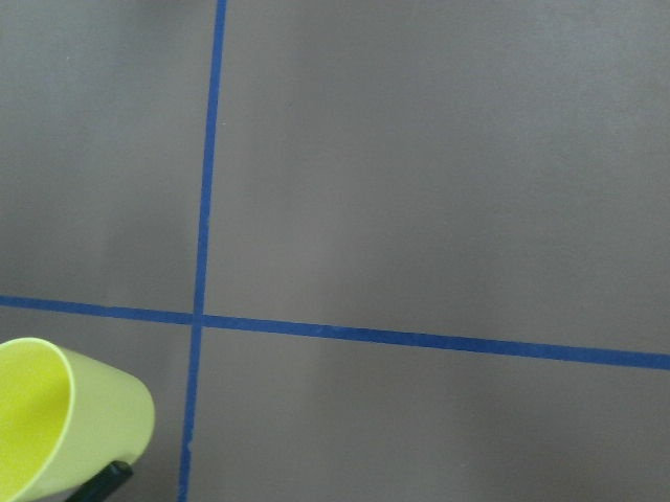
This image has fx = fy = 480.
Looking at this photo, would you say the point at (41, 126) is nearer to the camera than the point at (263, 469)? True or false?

False.

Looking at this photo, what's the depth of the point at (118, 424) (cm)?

26.6

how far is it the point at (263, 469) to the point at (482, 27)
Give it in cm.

38.3

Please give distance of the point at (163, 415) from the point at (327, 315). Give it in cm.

17.6

